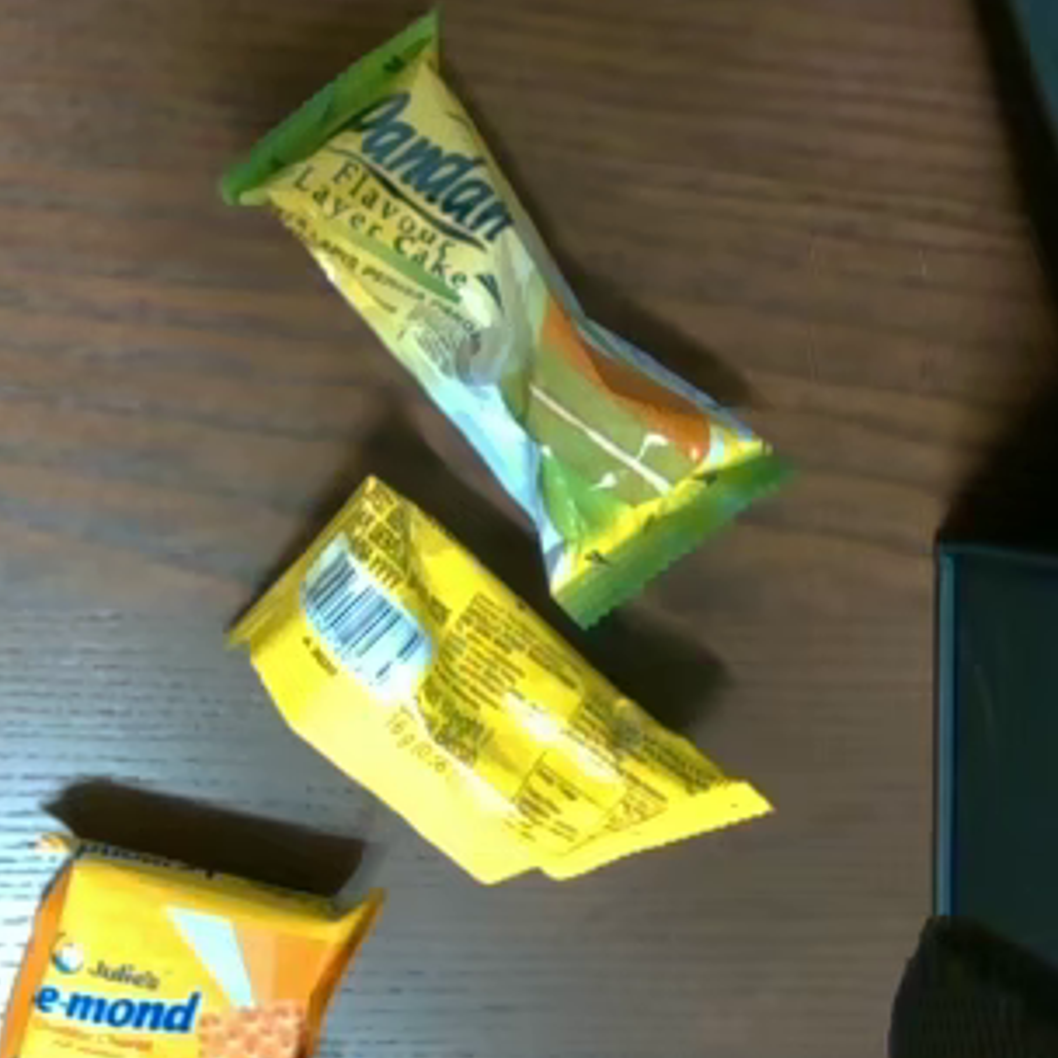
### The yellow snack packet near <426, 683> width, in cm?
Around 4.8 cm.

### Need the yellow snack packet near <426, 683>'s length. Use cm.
Around 9.5 cm.

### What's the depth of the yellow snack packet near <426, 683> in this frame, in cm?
Around 22.6 cm.

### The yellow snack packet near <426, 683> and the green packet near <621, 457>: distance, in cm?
Around 5.9 cm.

